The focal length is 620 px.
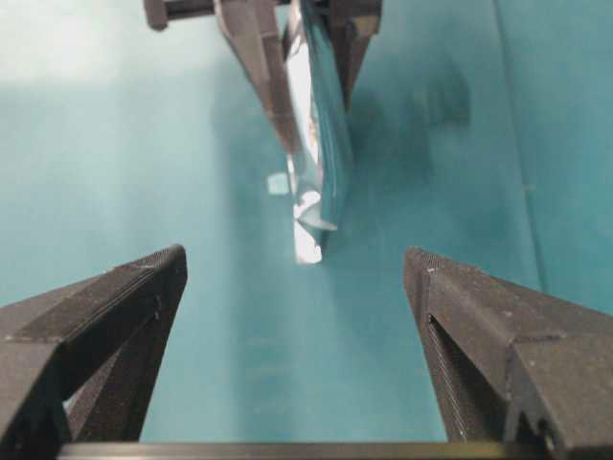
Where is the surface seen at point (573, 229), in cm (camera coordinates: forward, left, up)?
(39.3, -17.1, 0.6)

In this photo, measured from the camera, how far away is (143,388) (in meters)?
0.127

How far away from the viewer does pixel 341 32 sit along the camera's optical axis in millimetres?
311

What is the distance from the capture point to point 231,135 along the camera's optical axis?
0.395 m

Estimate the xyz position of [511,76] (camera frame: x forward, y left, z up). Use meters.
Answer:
(0.409, -0.138, 0.107)

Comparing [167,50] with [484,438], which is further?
[167,50]

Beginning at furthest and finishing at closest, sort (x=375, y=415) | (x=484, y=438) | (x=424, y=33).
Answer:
(x=424, y=33) → (x=375, y=415) → (x=484, y=438)

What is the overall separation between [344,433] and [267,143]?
0.602ft

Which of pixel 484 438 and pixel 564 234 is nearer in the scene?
pixel 484 438

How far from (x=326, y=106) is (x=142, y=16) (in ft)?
0.662

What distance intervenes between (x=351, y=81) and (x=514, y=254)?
154 millimetres

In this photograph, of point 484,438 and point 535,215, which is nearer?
point 484,438

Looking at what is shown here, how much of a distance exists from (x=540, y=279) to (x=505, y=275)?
0.022m

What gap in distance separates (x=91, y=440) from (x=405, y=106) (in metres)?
0.330

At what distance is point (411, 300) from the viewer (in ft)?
0.482

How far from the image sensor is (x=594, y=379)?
0.079 meters

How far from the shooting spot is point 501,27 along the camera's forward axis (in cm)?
41.5

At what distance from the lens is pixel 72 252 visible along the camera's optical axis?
0.379m

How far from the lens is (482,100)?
0.405 metres

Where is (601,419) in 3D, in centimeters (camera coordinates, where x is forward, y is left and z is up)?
(7.7, -3.7, -2.2)

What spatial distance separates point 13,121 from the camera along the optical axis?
0.392m

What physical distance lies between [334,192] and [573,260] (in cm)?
19.4

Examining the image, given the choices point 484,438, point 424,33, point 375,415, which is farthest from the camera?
point 424,33
